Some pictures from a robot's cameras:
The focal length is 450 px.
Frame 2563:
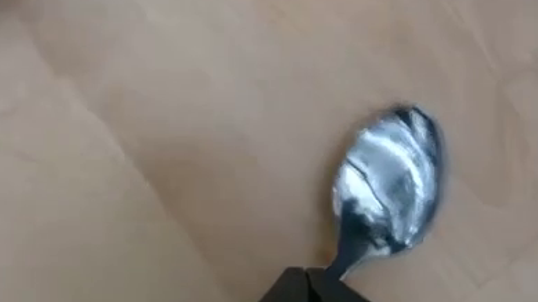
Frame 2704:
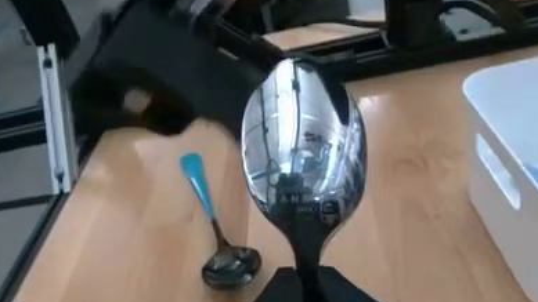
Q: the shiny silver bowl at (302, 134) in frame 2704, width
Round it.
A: 3 cm
